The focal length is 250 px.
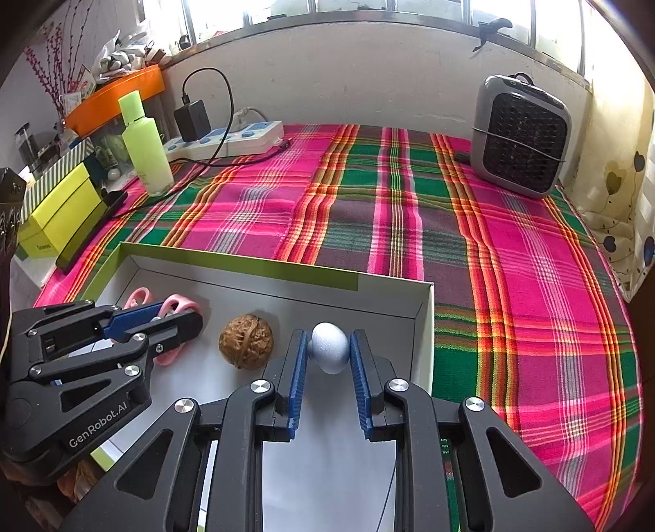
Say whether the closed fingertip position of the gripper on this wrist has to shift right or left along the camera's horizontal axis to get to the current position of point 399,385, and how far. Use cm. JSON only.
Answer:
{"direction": "right", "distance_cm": 2.3}

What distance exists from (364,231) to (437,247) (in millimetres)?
58

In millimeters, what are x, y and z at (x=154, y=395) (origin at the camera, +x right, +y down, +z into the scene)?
(-109, 77, 120)

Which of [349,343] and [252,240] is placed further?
[252,240]

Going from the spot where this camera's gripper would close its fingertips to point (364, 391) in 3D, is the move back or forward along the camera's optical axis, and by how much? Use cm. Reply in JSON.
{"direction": "back", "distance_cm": 5.5}

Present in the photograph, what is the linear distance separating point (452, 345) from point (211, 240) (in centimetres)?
20.2

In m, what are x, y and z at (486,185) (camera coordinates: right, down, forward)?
(0.185, -0.102, 0.234)

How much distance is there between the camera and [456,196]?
0.725 feet

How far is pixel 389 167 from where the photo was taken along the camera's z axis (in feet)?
0.855

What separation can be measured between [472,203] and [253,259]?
21.0cm

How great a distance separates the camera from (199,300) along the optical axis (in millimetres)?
163

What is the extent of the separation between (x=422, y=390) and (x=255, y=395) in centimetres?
5.4

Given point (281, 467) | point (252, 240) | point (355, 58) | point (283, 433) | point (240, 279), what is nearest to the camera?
point (283, 433)

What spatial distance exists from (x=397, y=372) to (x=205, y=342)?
4.58 inches

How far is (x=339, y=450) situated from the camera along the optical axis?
0.101 m

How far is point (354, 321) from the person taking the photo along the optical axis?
0.475 ft

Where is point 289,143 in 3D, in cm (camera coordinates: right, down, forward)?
(-5.1, -18.5, 32.0)

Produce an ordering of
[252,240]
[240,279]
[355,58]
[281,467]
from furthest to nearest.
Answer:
[355,58] > [252,240] > [240,279] > [281,467]

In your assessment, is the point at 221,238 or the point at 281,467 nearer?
the point at 281,467

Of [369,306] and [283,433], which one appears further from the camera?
[369,306]

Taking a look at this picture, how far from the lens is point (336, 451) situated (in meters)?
0.101

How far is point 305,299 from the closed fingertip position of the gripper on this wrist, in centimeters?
3.4

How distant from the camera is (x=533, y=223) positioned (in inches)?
7.56

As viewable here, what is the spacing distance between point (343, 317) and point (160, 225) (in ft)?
0.735

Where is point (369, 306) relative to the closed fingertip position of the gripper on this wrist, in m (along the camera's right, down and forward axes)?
(0.024, -0.019, 0.012)

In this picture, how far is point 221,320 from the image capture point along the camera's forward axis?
5.99 inches

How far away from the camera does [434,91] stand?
338 mm
